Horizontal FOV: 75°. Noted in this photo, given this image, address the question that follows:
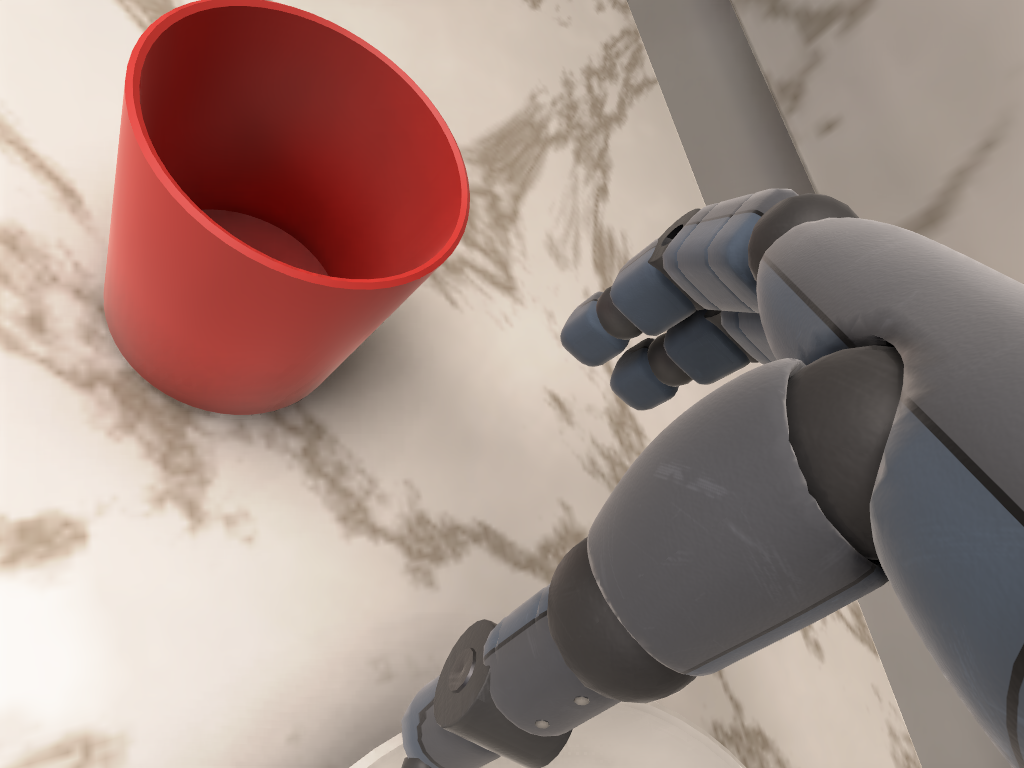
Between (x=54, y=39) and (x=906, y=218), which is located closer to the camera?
(x=54, y=39)

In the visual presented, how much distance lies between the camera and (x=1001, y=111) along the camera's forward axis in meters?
0.43

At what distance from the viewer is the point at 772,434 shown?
0.225 ft

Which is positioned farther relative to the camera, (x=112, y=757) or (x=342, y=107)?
(x=342, y=107)

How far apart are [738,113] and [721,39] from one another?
0.274 feet

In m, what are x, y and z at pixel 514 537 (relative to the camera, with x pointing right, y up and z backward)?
(0.001, -0.058, -0.251)

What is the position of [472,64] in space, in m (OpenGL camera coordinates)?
(-0.021, 0.168, -0.349)

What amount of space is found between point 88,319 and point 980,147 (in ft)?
1.71

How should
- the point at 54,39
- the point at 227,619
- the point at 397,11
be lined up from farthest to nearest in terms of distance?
1. the point at 397,11
2. the point at 54,39
3. the point at 227,619

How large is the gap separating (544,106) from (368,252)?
0.660ft

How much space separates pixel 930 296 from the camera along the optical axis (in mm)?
69

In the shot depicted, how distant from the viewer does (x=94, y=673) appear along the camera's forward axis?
166 mm

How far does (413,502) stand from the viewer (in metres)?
0.23

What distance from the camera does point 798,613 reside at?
7.2 centimetres

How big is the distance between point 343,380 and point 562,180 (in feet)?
0.60

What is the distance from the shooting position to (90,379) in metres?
0.19

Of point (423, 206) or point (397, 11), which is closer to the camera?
point (423, 206)

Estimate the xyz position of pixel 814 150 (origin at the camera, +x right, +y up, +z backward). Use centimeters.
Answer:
(24.4, 18.8, -53.4)

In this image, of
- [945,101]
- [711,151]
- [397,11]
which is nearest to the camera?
[397,11]

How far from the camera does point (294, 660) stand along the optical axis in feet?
0.63

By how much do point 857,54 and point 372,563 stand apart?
1.722 ft

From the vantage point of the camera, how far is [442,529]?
9.26 inches

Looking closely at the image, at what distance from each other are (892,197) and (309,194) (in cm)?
44.5
